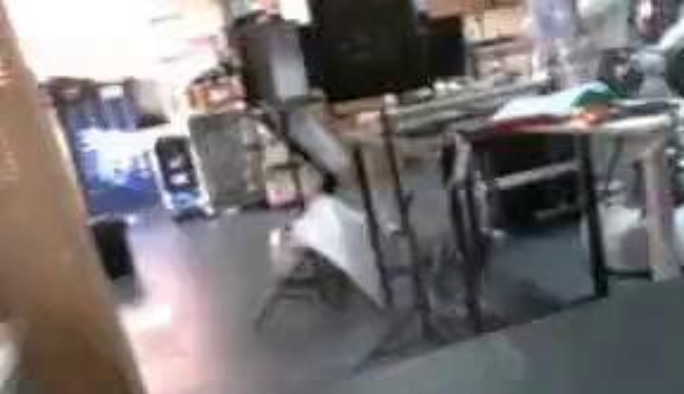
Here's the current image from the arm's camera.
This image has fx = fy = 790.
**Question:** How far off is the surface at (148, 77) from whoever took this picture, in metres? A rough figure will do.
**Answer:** 6.82 metres.

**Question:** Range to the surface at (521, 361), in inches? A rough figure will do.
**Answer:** 25 inches.

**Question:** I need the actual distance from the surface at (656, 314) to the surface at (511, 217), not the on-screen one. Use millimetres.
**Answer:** 3897 millimetres.

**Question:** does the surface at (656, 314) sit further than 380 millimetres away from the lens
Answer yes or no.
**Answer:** Yes.

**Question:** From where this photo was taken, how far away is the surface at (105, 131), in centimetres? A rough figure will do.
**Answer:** 689 centimetres.

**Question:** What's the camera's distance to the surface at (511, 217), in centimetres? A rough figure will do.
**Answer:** 449 centimetres.

